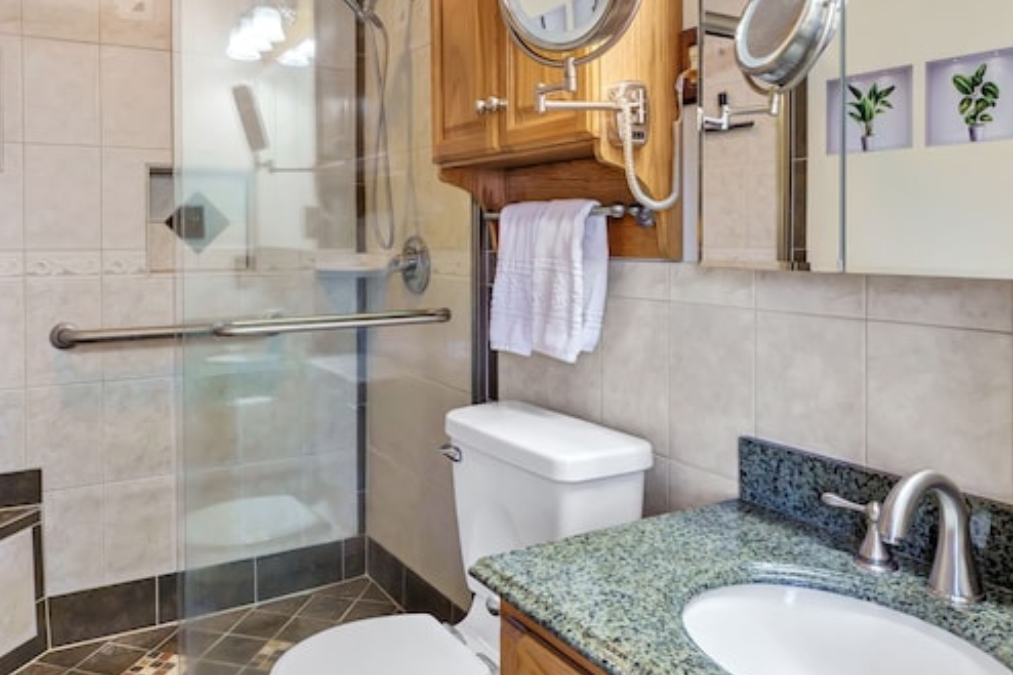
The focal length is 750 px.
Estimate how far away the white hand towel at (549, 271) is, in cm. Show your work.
Endpoints: (563, 199), (563, 361)
True span ≈ 33.9 cm
Span in the image = 361 - 199 = 162 px
Distance from the camera = focal length * true span / span in the image = 750 * 33.9 / 162 = 156.9 cm
